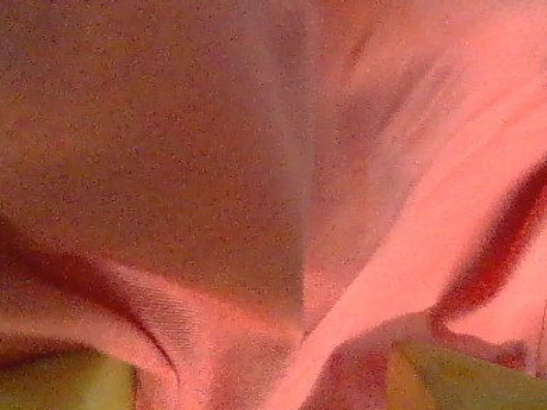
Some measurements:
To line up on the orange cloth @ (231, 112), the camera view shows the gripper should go up.
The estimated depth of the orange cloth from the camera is 3 in.
